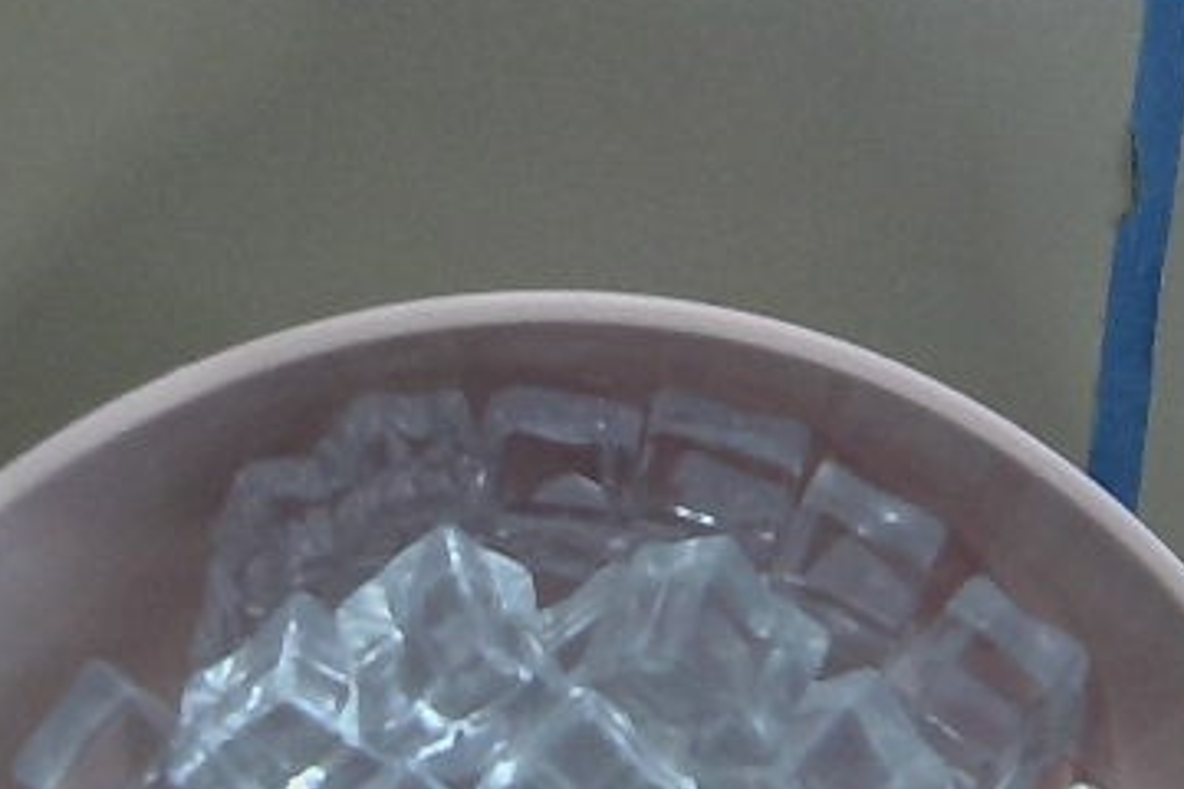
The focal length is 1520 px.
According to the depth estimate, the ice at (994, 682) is twenty-one centimetres from the camera.
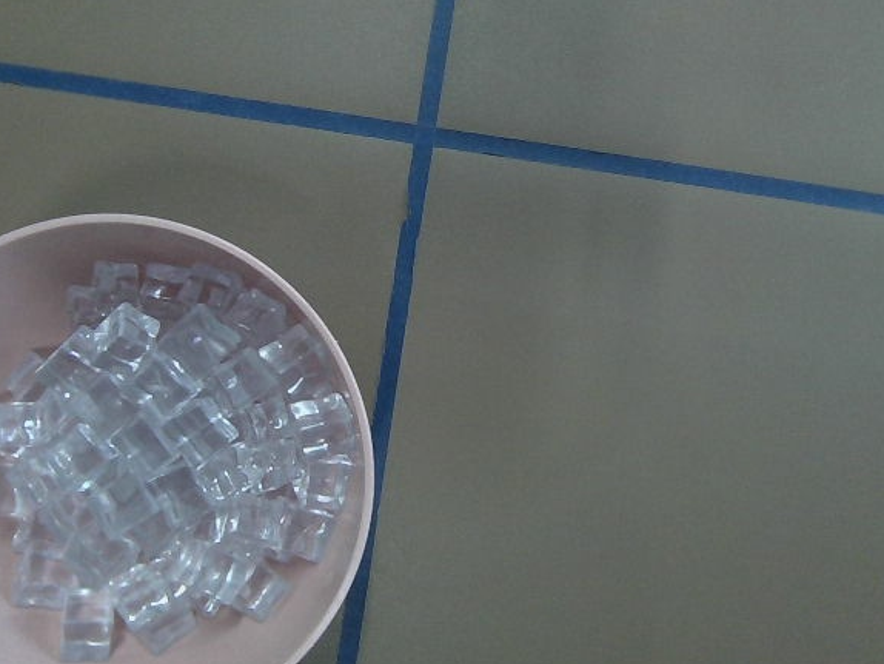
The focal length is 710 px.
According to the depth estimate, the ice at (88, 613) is thirty-one centimetres from the camera.
